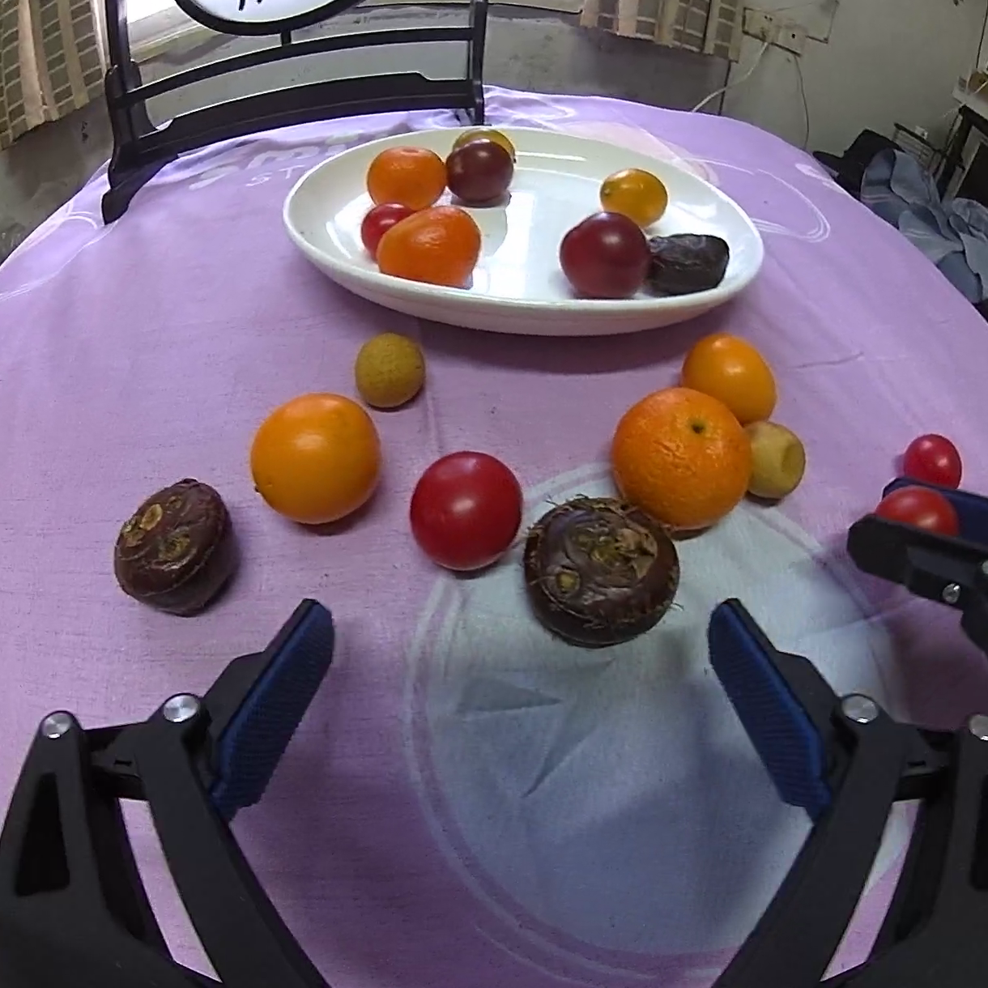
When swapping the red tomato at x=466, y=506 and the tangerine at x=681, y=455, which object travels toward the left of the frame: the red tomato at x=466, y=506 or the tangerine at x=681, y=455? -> The tangerine
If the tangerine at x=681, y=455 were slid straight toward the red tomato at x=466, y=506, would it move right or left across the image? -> Left
